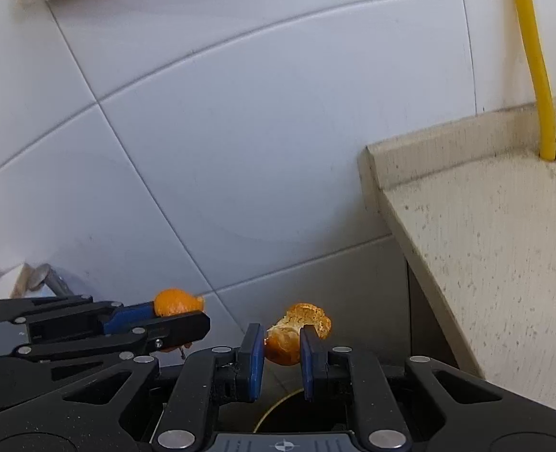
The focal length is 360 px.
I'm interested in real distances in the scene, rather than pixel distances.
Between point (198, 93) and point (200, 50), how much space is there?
3.6 cm

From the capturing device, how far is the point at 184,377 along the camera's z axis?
0.078 metres

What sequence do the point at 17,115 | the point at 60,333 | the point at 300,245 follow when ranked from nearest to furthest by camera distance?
1. the point at 60,333
2. the point at 17,115
3. the point at 300,245

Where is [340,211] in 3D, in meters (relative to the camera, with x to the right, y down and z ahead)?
(0.064, -0.015, 0.363)

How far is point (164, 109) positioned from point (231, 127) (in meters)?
0.060

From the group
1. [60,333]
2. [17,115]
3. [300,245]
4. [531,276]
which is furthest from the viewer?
[300,245]

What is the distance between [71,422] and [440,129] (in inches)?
13.52

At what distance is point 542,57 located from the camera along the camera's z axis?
24.2 cm

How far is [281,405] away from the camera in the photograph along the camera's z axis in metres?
0.474

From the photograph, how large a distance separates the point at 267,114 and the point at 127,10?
0.487 feet

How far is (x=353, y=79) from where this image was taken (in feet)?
0.924

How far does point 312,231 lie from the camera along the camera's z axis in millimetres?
374

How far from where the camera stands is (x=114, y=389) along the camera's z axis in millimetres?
77

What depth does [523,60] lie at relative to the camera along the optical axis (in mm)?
268

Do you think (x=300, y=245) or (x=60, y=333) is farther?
(x=300, y=245)

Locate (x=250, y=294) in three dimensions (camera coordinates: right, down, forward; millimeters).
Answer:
(-34, 82, 421)

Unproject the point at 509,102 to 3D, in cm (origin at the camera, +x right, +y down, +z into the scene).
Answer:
(23.7, -13.2, 29.8)

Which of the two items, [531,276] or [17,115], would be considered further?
[17,115]

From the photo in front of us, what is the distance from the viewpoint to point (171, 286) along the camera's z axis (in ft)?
1.313

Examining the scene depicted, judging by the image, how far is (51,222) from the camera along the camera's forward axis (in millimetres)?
329

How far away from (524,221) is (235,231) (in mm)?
273

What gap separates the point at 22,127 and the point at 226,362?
1.016ft

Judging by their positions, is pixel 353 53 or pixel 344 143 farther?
pixel 344 143
